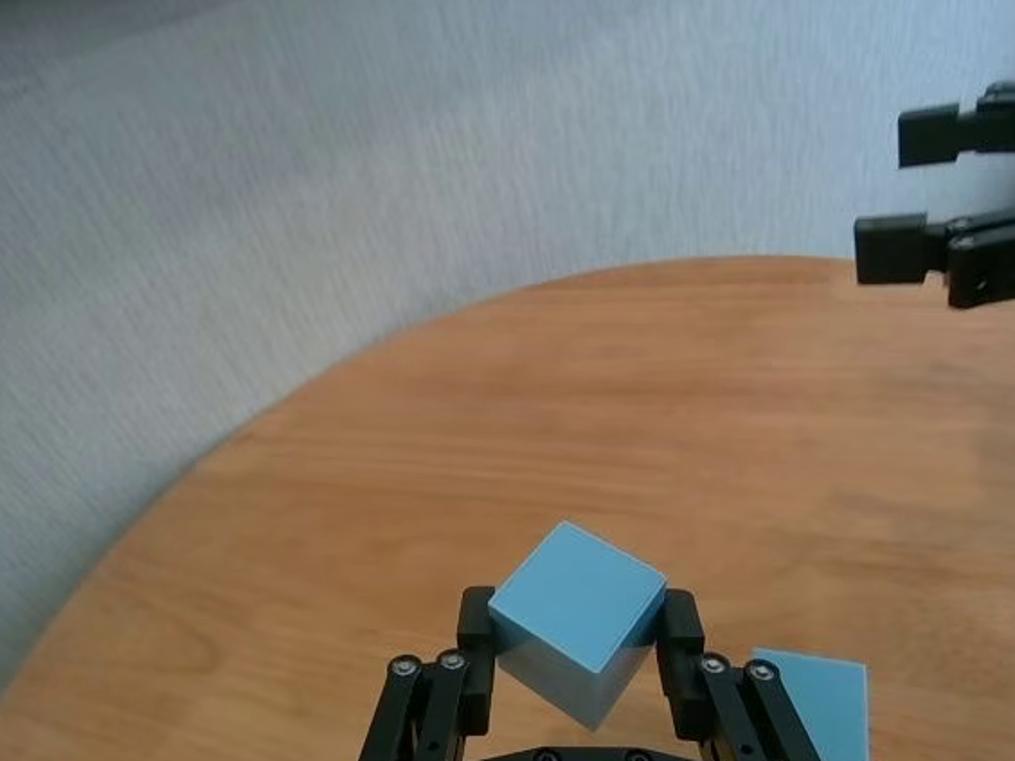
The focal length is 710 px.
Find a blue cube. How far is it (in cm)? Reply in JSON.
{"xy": [574, 612], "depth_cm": 15.8}
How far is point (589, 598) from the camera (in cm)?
16.0
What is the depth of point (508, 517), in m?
0.339
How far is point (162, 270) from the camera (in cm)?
38.2
